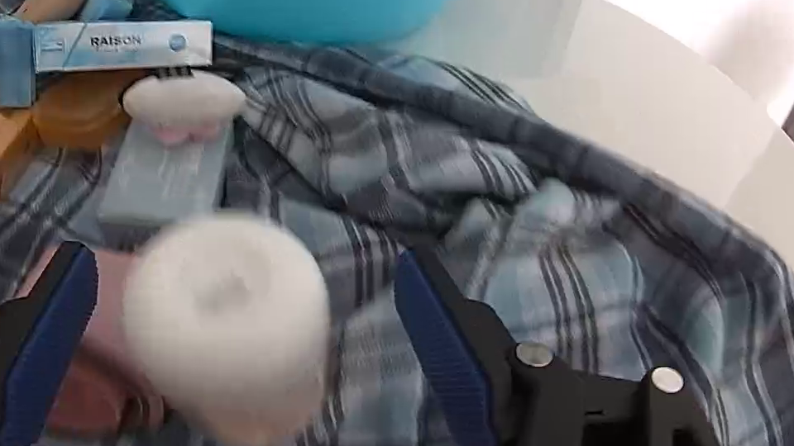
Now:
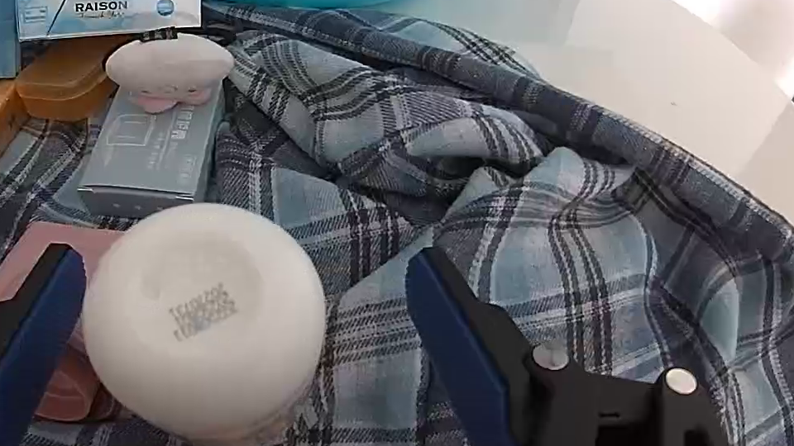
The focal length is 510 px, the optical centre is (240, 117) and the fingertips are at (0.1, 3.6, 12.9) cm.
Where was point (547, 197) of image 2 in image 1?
[539, 227]
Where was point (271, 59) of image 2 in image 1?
[279, 95]
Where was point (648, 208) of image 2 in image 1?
[636, 237]
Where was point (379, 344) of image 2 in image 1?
[383, 365]
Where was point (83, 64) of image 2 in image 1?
[97, 96]
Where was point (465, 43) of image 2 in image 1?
[462, 80]
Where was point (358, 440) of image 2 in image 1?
out of view
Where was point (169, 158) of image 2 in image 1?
[182, 189]
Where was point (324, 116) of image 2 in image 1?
[330, 151]
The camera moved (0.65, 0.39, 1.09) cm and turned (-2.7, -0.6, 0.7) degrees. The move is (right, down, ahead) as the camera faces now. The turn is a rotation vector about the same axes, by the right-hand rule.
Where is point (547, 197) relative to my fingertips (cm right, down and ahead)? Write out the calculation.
Match in image 1: (539, 227)
Lens distortion: too large to triangulate
Estimated depth ≈ 14.4 cm
Right of the camera ≈ 10.1 cm
Down from the camera ≈ 2.6 cm
Offset = (right, down, depth) − fingertips = (10.1, 2.6, 14.4) − (0.1, 3.6, 12.9) = (10.0, -1.0, 1.5) cm
If I closed now, would that point be between the fingertips? no
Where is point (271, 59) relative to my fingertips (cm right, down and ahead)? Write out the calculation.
Match in image 1: (279, 95)
Lens distortion: small
Without the rotation = (279, 95) rotated by (2.7, 0.6, -0.7) degrees = (284, 70)
Parallax in x = 284 − 271 = 13 px
Pixels from centre = 284 − 240 = 44 px
Depth = (focal length × move right − pixels from centre × move ahead) / parallax = (510 × 0.65 − 44 × 1.09) / 13 = (331.5 − 47.96) / 13 = 283.54 / 13 = 21.8 cm
Right of the camera = (x − centre x) × depth / focal length = (271 − 240) × 21.8 / 510 = 1.3 cm
Down from the camera = (y − centre y) × depth / focal length = (59 − 117) × 21.8 / 510 = -2.5 cm
Offset = (right, down, depth) − fingertips = (1.3, -2.5, 21.8) − (0.1, 3.6, 12.9) = (1.2, -6.1, 8.9) cm
If I closed now, would that point be between the fingertips? no
